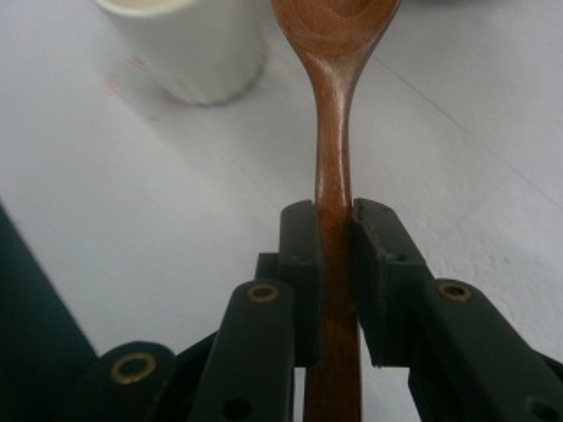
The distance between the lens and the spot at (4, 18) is 25.3 cm.
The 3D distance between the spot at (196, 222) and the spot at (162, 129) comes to 5.8 cm.
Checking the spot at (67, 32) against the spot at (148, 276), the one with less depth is the spot at (148, 276).
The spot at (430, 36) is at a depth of 19.7 cm.
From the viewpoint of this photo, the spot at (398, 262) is 7.2 cm away.
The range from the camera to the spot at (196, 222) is 19.3 cm.
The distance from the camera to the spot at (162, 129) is 21.1 cm.
